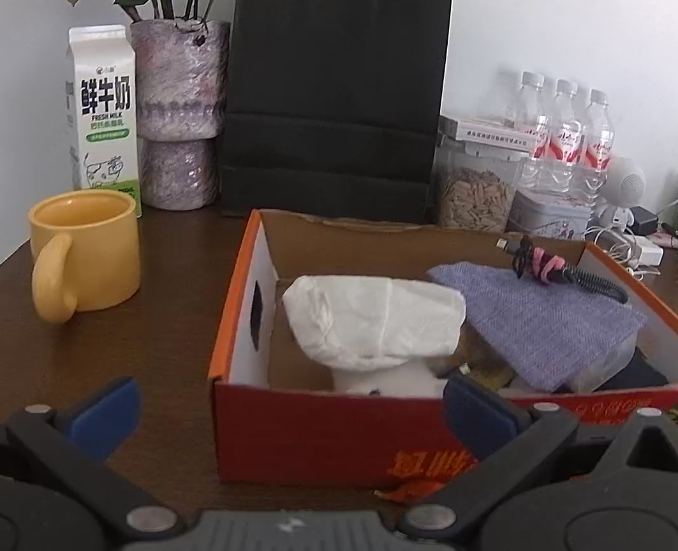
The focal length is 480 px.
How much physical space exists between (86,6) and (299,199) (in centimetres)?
42.5

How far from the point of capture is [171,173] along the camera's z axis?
0.551 meters

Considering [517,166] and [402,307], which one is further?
[517,166]

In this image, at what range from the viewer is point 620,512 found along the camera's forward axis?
0.181ft

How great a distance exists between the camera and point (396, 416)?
0.205m

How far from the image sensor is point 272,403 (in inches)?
7.83

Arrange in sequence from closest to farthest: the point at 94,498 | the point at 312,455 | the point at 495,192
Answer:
the point at 94,498 → the point at 312,455 → the point at 495,192

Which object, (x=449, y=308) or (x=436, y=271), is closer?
(x=449, y=308)

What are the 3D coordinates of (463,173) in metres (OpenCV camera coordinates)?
(0.156, -0.126, 0.571)

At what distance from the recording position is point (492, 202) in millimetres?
583

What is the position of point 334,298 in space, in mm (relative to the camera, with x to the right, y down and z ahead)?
(-3, 14, 294)

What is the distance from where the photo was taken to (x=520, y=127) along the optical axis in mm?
613

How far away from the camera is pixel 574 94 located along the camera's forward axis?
0.619 meters

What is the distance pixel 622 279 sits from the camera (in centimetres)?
37.1

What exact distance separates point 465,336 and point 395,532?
0.260m

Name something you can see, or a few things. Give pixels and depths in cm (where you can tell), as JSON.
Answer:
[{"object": "purple cloth", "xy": [543, 328], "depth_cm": 27.8}, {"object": "yellow mug", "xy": [85, 257], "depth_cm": 32.4}, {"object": "red cardboard box", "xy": [328, 442], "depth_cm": 21.2}, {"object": "pink tie", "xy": [553, 264]}]

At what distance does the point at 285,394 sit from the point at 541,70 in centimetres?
64.6

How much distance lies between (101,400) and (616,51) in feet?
2.683
